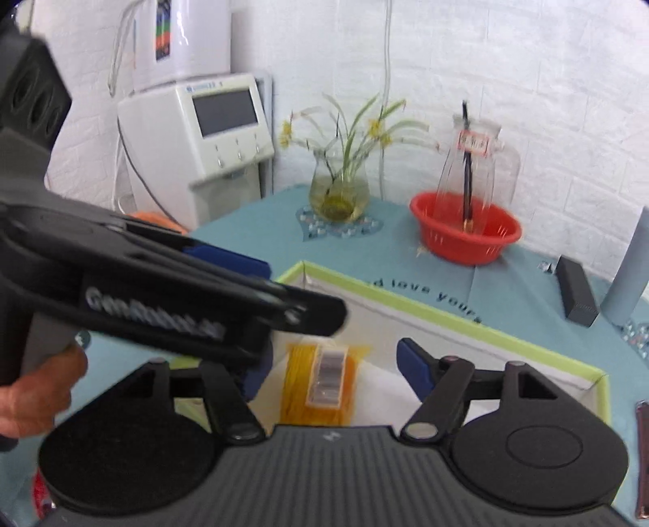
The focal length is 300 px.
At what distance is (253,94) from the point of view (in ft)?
2.010

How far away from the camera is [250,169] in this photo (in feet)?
2.325

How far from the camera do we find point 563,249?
0.446 m

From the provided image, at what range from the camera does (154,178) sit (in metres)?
0.658

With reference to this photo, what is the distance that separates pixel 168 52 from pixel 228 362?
711mm

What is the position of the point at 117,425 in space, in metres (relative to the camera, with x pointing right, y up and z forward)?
(-0.047, -0.034, 0.047)

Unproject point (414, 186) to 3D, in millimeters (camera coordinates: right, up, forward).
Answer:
(160, 165, 573)

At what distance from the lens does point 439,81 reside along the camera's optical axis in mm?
440

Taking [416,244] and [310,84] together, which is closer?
[416,244]

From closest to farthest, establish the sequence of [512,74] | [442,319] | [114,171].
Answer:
[442,319] < [512,74] < [114,171]

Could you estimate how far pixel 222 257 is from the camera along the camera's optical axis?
0.524ft

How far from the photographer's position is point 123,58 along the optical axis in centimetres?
60.5

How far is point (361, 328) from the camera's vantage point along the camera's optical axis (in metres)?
0.260

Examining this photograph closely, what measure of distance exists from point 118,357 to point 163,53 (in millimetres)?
634

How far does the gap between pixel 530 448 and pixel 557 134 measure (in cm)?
53.4

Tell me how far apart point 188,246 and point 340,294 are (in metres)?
0.135

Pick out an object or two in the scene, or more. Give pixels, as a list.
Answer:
- white water dispenser [203, 134]

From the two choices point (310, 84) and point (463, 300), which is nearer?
point (463, 300)
